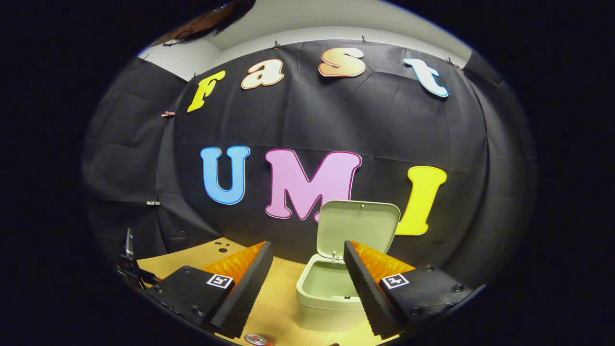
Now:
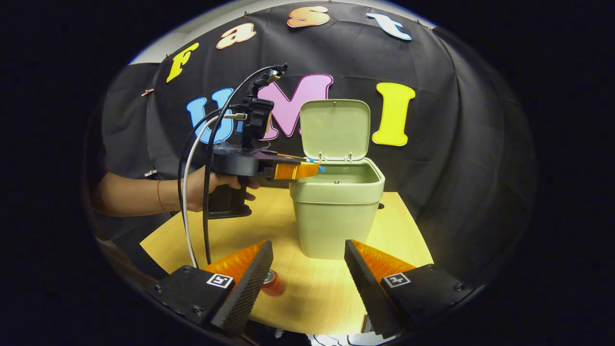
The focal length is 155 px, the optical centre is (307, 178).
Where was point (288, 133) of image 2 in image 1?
[302, 217]
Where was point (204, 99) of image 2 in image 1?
[219, 151]
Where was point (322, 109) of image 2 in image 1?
[347, 211]
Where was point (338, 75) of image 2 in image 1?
[367, 155]
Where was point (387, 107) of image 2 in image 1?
[415, 196]
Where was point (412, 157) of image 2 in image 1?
[428, 242]
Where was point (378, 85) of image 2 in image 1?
[410, 171]
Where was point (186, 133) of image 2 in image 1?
[196, 180]
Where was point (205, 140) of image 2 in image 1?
[214, 197]
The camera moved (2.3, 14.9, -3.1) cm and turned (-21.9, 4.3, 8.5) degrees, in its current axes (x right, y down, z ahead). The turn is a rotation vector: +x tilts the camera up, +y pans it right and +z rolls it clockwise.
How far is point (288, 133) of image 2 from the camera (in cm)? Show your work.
In image 1: (302, 217)
Lens distortion: too large to triangulate
Estimated depth ~ 60.8 cm
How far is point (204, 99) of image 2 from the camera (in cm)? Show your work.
In image 1: (219, 151)
Lens distortion: too large to triangulate
Estimated depth ~ 52.5 cm
